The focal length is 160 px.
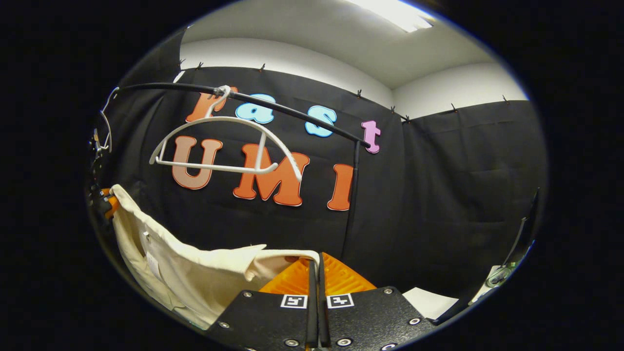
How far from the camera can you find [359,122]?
3.589ft

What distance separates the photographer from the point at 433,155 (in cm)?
101.6

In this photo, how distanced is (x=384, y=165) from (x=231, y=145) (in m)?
1.12

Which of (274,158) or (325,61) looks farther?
(325,61)

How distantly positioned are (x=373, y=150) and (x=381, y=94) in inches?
76.07

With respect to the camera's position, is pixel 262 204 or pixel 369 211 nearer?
pixel 262 204

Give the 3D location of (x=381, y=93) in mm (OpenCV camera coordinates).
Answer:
(1219, -1724, 2179)

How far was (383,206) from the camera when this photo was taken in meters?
1.14

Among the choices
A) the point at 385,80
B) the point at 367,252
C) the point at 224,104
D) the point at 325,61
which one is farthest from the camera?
the point at 385,80

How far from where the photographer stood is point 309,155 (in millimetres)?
963

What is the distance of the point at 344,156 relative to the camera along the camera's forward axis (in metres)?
1.05

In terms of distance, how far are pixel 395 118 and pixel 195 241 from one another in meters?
1.97

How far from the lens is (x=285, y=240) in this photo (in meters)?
0.88

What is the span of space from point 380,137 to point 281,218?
1032mm

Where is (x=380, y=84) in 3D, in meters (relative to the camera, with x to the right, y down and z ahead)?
(1.224, -1.973, 2.162)

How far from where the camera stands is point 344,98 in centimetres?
107.3

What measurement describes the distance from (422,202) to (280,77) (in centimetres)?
155.7

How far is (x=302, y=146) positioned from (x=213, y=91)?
72.9cm

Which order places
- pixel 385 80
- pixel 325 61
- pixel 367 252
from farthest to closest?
pixel 385 80 > pixel 325 61 > pixel 367 252

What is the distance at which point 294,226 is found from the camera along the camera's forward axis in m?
0.91

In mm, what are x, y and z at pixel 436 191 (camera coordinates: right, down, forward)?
(972, 113, 952)

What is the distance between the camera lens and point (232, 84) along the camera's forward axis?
78.1cm

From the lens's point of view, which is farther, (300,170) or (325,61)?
(325,61)
